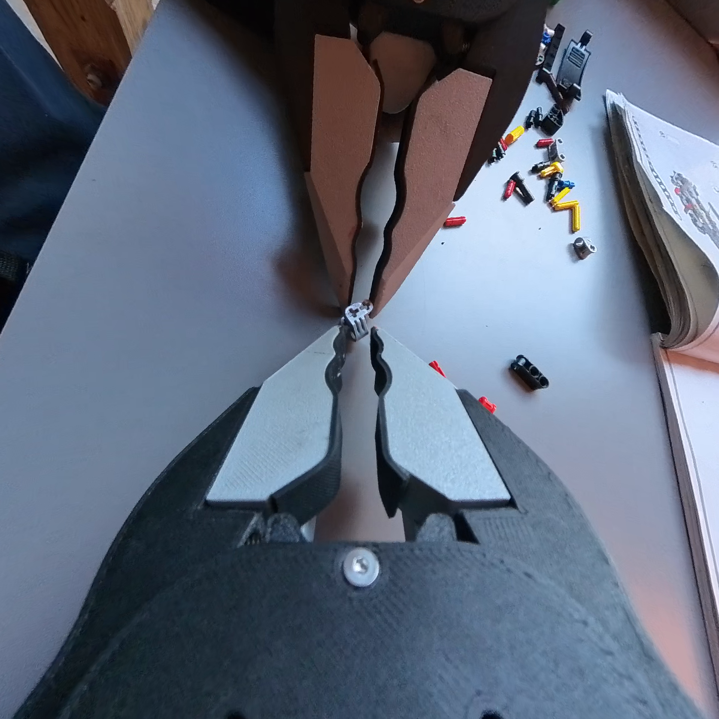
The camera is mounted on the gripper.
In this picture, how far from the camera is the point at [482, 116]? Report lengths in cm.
~11.4 centimetres.

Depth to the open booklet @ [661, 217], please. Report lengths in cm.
~23.3 centimetres.

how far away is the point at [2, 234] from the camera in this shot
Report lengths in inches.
~5.5 inches.

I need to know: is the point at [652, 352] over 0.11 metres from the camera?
Yes.

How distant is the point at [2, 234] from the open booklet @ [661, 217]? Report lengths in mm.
~412 millimetres.

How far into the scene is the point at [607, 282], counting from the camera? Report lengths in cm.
~22.6 centimetres.

